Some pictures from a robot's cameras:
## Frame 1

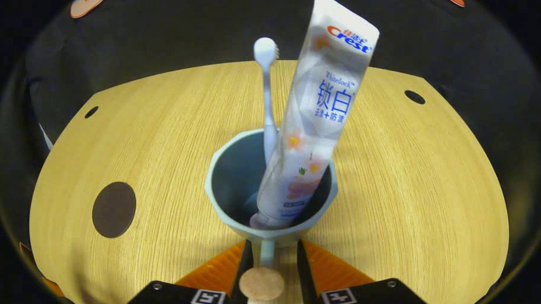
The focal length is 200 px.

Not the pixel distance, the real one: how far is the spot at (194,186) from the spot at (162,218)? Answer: 63 mm
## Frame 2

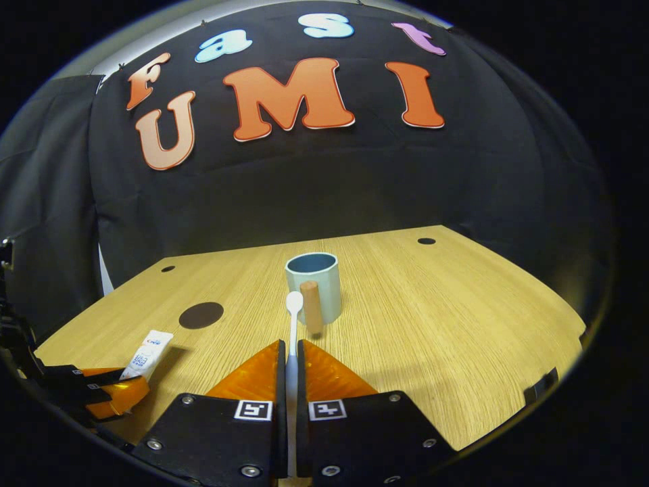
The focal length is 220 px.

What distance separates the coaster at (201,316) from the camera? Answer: 325 mm
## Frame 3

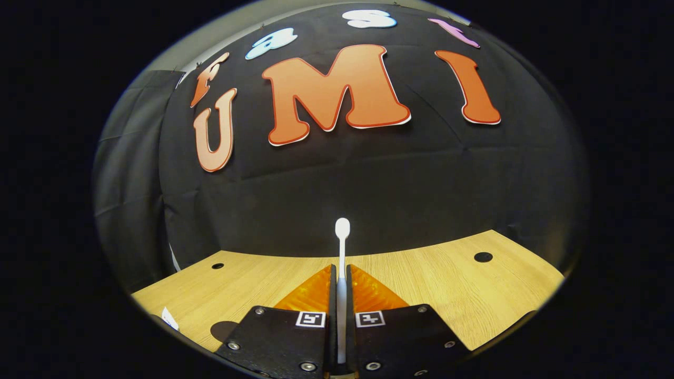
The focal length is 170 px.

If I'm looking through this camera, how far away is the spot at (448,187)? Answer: 351 mm
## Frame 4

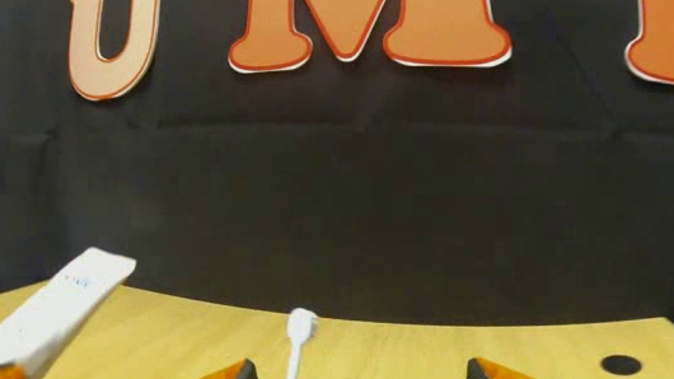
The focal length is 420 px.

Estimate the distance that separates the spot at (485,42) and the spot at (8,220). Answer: 874 mm
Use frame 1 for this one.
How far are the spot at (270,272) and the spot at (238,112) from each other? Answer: 269 mm
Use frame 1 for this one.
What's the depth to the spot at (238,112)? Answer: 302 mm
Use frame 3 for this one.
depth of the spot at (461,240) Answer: 384 mm
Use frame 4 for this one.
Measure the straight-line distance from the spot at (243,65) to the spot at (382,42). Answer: 183 mm
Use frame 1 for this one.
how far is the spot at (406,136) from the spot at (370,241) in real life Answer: 203 mm
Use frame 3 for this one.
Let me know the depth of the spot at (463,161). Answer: 323 mm
